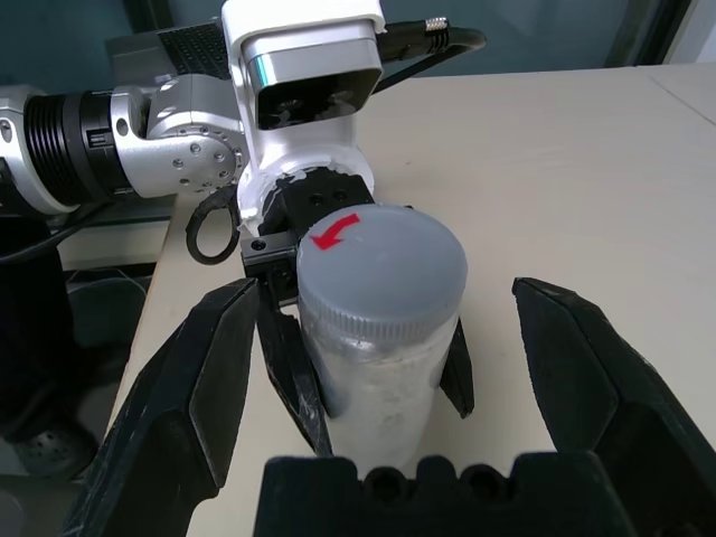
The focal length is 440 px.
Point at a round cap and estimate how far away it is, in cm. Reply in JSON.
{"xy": [382, 269], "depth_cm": 12.5}
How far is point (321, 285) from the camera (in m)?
0.12
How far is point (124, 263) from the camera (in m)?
1.04
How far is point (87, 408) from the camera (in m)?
0.86
